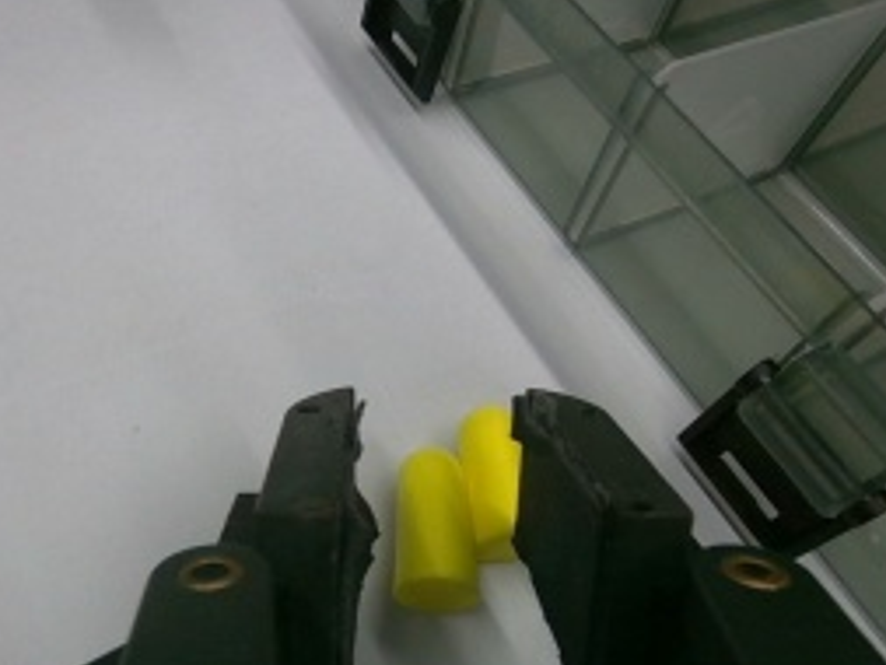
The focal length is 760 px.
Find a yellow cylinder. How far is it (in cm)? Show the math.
Location: (435, 586)
Edge pixels: (435, 449), (435, 610)
Apparent size = 610 - 449 = 161 px
Real size ≈ 2.5 cm
Distance from the camera = focal length × real size / apparent size = 760 × 2.5 / 161 = 11.8 cm
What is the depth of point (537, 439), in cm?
8.8
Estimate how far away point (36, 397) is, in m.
0.127
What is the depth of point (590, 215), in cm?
14.6
